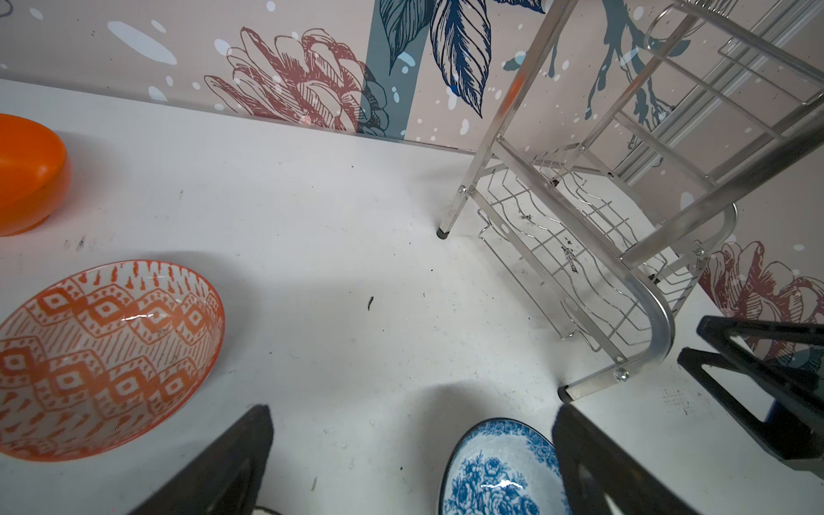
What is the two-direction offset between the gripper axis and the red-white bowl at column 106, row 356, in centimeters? It's 22.0 cm to the left and 7.2 cm down in the gripper's frame.
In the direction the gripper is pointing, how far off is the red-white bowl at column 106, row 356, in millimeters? 98 mm along the approach axis.
